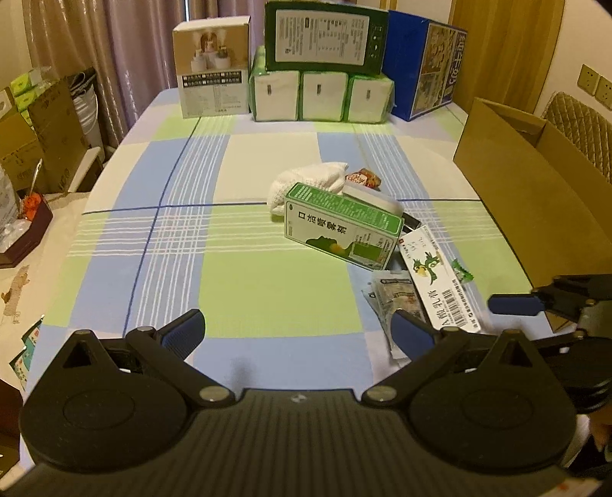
wondering how long the green spray box seen at [355, 232] is
No need to be exact. Answer in a sentence.
=> It's 4 in long.
Could a parallel gripper set to 3.9 in close around the green spray box seen at [355, 232]? (Y/N)
=> Y.
Can you tell me which is farther away, the green spray box seen at [355, 232] or the cardboard box seen at [424, 54]? Tell me briefly.
=> The cardboard box.
which is deeper the white cloth seen at [328, 175] or the green case seen at [317, 35]
Tell me briefly.
=> The green case.
